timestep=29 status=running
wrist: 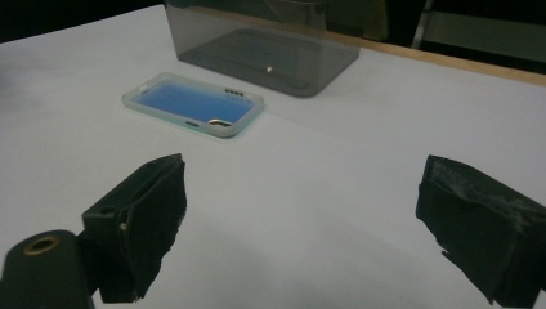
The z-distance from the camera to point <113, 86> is 0.341 m.
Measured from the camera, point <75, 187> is 0.217 m away.
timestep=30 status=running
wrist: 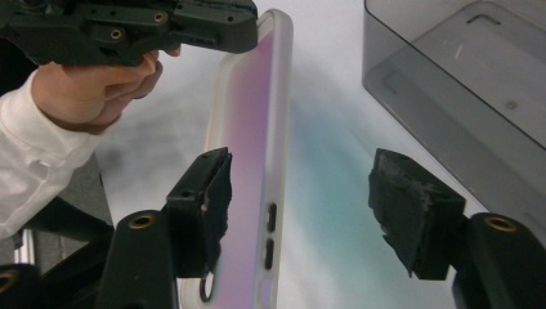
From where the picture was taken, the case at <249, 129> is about 0.139 m away.
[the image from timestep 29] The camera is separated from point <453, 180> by 0.075 m.
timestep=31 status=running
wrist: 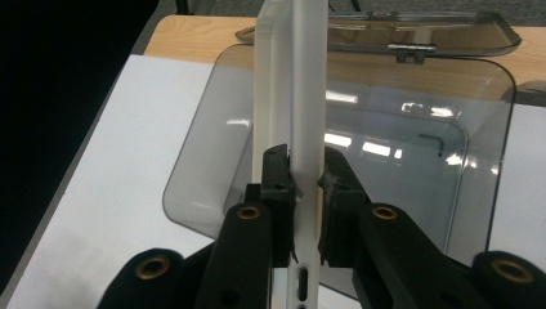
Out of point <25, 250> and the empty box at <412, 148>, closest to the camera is the empty box at <412, 148>.
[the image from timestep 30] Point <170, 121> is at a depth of 0.339 m.
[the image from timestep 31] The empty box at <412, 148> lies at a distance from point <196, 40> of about 0.361 m.
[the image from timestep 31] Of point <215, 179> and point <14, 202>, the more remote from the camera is point <14, 202>.
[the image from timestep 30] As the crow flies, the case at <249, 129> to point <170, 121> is 0.231 m.
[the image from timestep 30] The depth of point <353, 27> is 0.324 m.
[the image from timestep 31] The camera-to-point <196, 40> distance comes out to 0.450 m.
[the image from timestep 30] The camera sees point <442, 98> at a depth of 0.187 m.
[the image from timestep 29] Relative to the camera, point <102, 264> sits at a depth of 0.062 m.
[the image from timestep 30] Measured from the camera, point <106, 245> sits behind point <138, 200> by 0.194 m.
